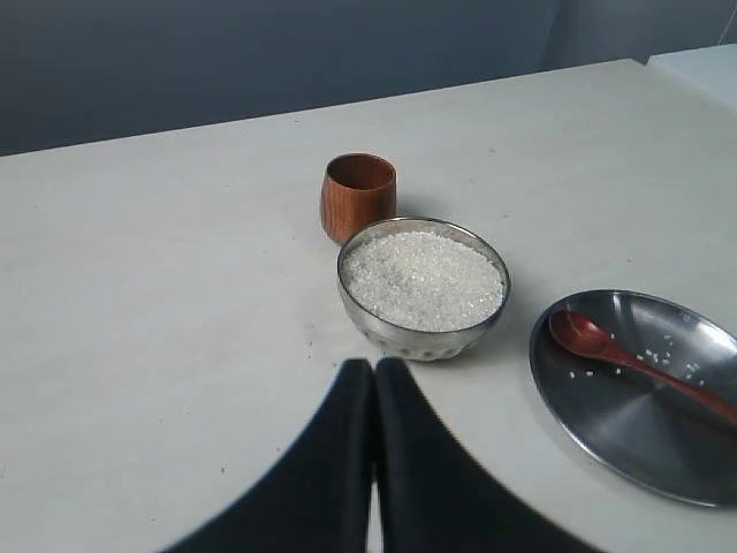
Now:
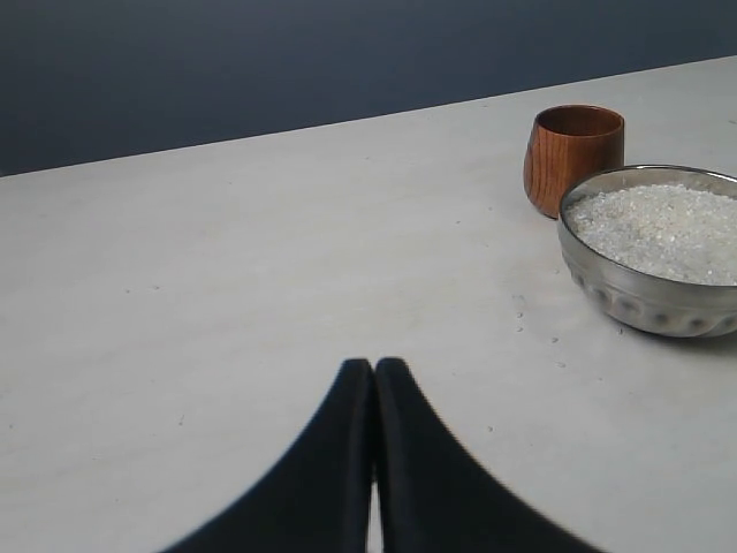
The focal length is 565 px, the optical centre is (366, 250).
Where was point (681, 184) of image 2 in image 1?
[432, 232]
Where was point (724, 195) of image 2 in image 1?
[461, 242]
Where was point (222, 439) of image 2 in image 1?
[44, 487]
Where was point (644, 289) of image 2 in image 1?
[390, 333]
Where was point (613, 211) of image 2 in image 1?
[382, 255]
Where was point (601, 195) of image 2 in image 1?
[374, 241]
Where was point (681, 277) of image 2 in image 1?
[416, 323]
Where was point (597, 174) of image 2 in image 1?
[371, 225]
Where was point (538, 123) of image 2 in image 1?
[328, 173]
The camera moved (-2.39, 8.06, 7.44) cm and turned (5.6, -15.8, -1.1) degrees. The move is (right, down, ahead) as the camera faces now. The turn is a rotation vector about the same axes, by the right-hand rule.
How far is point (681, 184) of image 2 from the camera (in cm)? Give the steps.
Match in image 1: (432, 232)
Lens distortion: small
With the camera's turn undone = (432, 232) rotated by (-5.6, 15.8, 1.1) degrees = (600, 291)
Shift in y = 291 - 184 = 107 px
Pixels from centre = 291 - 250 = 41 px
Depth = (focal length * move down - pixels from centre * move ahead) / shift = (565 * 8.06 - 41 * 7.44) / 107 = (4553.9 - 305.04) / 107 = 4248.86 / 107 = 39.7 cm
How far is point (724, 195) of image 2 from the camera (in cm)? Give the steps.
Match in image 1: (461, 242)
Lens distortion: small
With the camera's turn undone = (461, 242) rotated by (-5.6, 15.8, 1.1) degrees = (634, 303)
Shift in y = 303 - 195 = 108 px
Pixels from centre = 303 - 250 = 53 px
Depth = (focal length * move down - pixels from centre * move ahead) / shift = (565 * 8.06 - 53 * 7.44) / 108 = (4553.9 - 394.32) / 108 = 4159.58 / 108 = 38.5 cm
